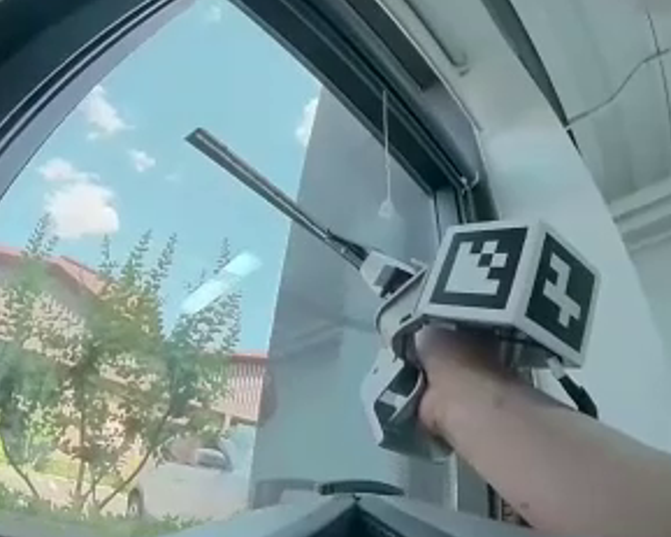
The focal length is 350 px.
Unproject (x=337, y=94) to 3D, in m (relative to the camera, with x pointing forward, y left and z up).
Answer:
(0.687, -0.003, 0.351)

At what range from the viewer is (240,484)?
0.934ft

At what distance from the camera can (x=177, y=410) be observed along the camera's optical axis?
10.85 inches

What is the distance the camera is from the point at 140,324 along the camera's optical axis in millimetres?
283

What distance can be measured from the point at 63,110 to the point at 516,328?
37.0 centimetres

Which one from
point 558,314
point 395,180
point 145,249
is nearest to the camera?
point 558,314

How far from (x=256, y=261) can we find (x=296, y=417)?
18.6 centimetres

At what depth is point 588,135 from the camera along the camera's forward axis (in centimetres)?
149.2

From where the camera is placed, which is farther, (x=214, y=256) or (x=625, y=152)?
(x=625, y=152)

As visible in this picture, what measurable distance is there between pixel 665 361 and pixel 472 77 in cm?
111.4

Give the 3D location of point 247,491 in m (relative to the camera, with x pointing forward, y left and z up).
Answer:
(0.287, 0.087, -0.210)

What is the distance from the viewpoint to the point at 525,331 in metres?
0.158

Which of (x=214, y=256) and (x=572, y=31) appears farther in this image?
(x=572, y=31)

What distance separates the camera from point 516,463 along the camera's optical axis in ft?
0.508

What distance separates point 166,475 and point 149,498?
2.3cm

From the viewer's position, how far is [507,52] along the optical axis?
109.0 cm

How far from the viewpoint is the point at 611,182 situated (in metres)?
1.731

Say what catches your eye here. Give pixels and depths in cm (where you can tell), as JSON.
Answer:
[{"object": "blade", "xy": [279, 201], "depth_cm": 32.4}, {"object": "glass", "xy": [112, 345]}]
